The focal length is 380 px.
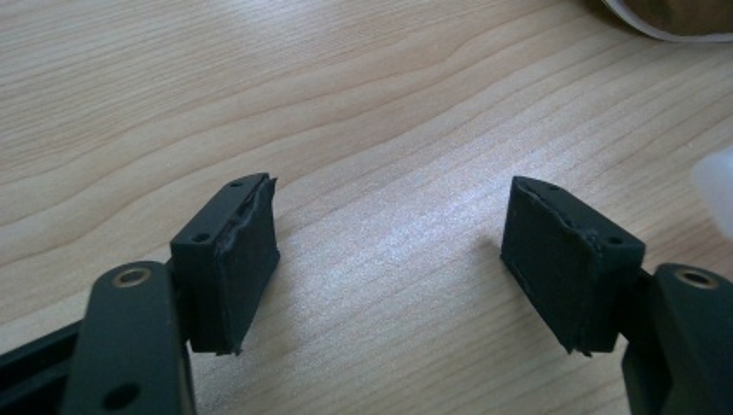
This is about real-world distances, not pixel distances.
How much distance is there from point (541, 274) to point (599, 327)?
15mm

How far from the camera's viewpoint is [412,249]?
0.356 feet

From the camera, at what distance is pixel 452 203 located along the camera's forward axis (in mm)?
115

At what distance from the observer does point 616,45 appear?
0.15m

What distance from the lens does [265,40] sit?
0.470 feet

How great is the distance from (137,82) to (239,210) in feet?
0.30

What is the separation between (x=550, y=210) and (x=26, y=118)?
162 mm

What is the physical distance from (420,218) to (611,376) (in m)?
0.06

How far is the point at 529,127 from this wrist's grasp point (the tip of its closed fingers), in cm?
6.0

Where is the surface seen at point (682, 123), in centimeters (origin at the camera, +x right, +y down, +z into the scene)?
(11.0, -2.9, 13.0)

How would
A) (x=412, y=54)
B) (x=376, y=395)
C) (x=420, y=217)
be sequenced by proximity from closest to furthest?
(x=376, y=395) < (x=420, y=217) < (x=412, y=54)

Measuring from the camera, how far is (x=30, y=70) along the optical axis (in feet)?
0.44

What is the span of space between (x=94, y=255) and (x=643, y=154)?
0.17 m

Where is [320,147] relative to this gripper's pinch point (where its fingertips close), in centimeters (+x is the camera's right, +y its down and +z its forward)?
(-2.5, -2.7, 0.9)

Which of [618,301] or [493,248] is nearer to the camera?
[618,301]

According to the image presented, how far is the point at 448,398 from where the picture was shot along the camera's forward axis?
0.09 m

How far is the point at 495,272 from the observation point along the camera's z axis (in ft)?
0.35

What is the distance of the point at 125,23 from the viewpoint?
146mm

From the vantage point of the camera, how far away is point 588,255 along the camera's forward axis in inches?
2.47

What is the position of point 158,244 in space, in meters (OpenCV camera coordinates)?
(-0.060, 0.011, 0.108)

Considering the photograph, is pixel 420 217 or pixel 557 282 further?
pixel 420 217

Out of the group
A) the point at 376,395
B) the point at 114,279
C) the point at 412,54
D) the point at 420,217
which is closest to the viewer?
the point at 114,279

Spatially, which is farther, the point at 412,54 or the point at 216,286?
the point at 412,54

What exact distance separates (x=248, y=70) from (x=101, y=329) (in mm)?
110

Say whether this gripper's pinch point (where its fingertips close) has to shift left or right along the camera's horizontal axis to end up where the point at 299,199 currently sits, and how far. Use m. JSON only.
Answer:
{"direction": "left", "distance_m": 0.030}

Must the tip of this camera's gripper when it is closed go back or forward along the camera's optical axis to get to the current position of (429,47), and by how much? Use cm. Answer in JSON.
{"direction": "forward", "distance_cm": 3.0}

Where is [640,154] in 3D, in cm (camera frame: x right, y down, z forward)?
(9.1, -1.8, 12.4)
